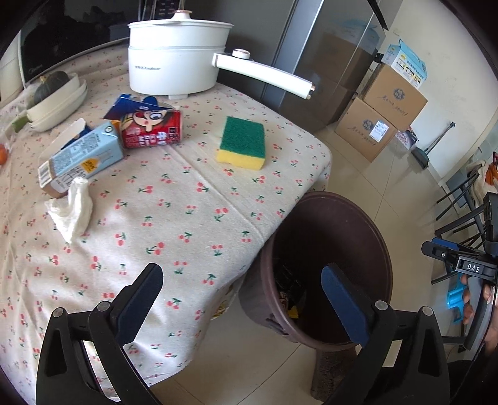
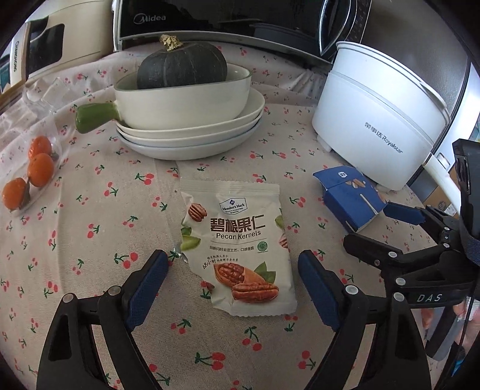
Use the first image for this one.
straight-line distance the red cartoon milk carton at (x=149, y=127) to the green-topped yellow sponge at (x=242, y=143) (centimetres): 12.5
